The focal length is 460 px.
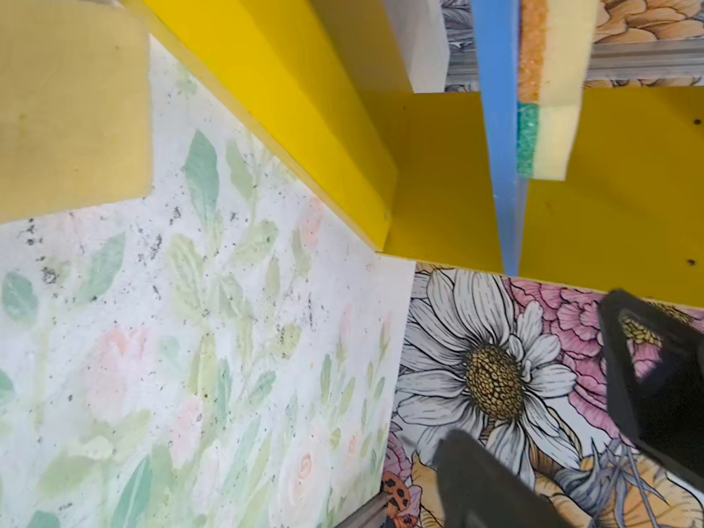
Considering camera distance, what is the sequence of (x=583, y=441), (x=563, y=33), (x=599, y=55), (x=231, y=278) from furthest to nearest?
(x=599, y=55) > (x=583, y=441) > (x=231, y=278) > (x=563, y=33)

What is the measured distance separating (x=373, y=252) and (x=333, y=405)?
170 mm

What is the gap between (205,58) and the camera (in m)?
0.210

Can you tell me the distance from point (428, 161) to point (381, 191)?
8.8 cm

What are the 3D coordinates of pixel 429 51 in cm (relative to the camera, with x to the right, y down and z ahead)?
(11.1, -30.1, 72.2)

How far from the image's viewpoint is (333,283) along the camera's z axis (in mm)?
469

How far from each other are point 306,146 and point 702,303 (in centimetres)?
37.7

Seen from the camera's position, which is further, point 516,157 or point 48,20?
point 516,157

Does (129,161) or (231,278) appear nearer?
(129,161)

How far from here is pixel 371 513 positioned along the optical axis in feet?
2.454

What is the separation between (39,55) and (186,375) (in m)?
0.185

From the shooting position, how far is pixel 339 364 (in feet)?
1.714

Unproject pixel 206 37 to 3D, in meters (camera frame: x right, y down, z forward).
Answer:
(-0.071, -0.105, 0.208)

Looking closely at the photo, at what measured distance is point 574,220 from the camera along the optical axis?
21.48 inches

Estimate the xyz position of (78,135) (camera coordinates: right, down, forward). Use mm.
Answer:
(-95, -41, 139)

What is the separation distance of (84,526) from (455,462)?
184mm

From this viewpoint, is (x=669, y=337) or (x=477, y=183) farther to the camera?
(x=477, y=183)

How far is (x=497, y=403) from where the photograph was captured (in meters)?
0.851

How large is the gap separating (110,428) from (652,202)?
519mm

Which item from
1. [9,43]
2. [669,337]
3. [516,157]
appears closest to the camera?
[9,43]

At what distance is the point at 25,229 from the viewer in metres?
0.145

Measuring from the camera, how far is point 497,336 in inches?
34.13

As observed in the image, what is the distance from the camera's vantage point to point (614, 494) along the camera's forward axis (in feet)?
2.629
